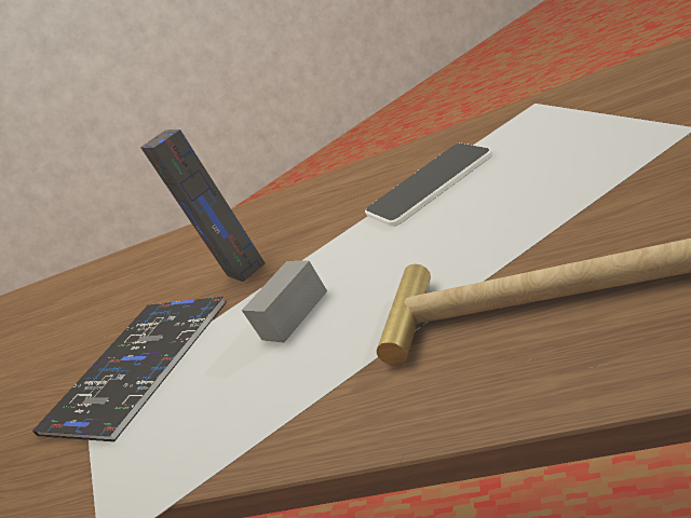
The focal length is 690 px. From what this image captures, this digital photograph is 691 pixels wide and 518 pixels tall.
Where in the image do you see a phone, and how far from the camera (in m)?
(428, 183), 0.835 m

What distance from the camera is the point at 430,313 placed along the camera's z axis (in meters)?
0.60

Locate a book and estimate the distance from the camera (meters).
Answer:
[130,371], 0.792 meters

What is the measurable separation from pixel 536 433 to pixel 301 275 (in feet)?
1.08

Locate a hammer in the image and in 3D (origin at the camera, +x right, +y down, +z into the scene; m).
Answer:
(544, 285), at (0.159, 0.021, 0.554)

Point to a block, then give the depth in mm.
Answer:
(285, 301), 708 mm

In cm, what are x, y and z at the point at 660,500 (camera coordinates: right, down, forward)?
(54.9, 42.1, 120.6)

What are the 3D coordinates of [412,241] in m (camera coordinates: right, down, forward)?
(0.074, -0.019, 0.755)

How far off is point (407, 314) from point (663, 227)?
22.6 centimetres

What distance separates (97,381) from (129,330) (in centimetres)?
9.3

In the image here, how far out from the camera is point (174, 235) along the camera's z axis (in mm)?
1142

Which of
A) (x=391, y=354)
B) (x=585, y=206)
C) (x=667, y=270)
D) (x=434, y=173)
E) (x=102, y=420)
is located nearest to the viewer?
(x=667, y=270)

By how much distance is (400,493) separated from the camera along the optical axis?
1489 mm

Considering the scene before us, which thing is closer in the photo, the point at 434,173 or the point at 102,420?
the point at 102,420

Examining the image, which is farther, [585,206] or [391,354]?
[585,206]

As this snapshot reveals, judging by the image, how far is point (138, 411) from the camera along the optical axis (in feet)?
2.39

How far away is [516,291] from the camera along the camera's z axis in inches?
22.25

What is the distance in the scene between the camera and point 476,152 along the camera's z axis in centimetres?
84.3

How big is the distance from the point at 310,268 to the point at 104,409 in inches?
10.61

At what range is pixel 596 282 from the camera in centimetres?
53.6

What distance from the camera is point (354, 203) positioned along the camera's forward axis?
2.992 feet
